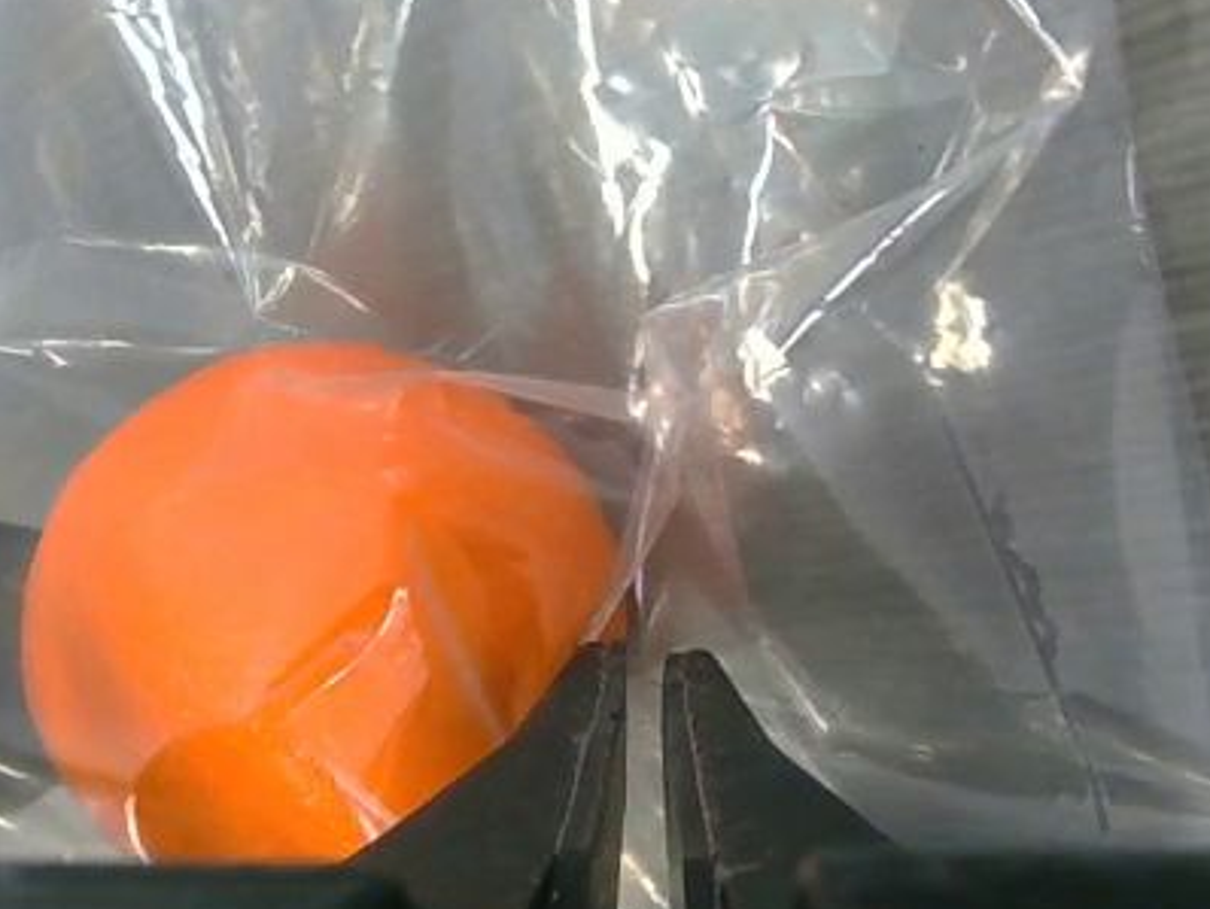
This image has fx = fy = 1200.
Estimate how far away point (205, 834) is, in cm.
12.8
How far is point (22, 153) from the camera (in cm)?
23.6
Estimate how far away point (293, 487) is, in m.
0.136
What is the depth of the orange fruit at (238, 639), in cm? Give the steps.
Physical size ~ 6.9 cm
Endpoints: (65, 774), (524, 417)
Apparent size = sqrt((524 - 65)**2 + (774 - 417)**2) = 581 px
Distance from the camera = focal length * physical size / apparent size = 1200 * 6.9 / 581 = 14.3 cm
